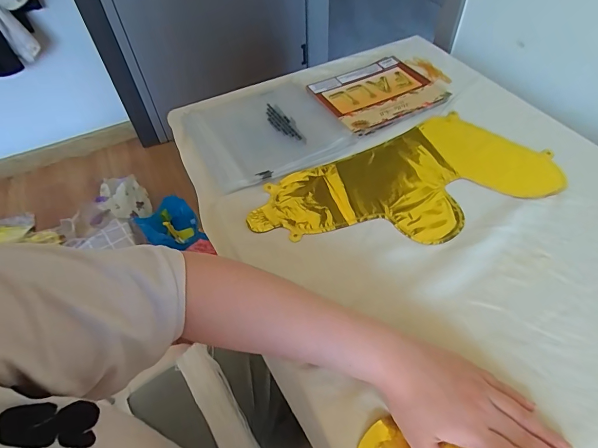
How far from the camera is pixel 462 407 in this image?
321mm

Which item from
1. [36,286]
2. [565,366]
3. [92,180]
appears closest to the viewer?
[36,286]

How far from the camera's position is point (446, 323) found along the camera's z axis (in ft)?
1.30

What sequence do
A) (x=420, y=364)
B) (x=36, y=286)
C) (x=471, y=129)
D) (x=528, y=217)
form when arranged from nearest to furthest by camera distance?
1. (x=36, y=286)
2. (x=420, y=364)
3. (x=528, y=217)
4. (x=471, y=129)

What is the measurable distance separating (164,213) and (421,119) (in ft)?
3.15

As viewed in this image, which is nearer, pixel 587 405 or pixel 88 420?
pixel 88 420

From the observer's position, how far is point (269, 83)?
70.2cm

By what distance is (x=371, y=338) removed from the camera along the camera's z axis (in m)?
0.34

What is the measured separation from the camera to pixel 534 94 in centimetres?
81.3

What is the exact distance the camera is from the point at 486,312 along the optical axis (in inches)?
16.06

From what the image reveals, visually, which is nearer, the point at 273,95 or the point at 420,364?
the point at 420,364

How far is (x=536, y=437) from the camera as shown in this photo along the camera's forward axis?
12.52 inches

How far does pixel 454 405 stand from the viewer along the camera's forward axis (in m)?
0.32

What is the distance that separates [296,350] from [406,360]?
0.328ft

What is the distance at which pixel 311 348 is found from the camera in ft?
1.11

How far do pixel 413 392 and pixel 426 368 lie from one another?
2.5 centimetres

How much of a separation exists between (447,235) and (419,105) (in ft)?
0.90

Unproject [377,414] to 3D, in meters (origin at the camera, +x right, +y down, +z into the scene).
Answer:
(0.074, 0.180, 0.349)

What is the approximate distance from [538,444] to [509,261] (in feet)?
0.66

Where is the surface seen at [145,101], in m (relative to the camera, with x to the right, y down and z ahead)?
(-0.727, -0.581, 1.755)

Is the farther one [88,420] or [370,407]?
[370,407]

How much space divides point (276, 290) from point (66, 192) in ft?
6.04

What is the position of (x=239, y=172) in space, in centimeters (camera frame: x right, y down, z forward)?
(-8.6, -7.5, 53.8)
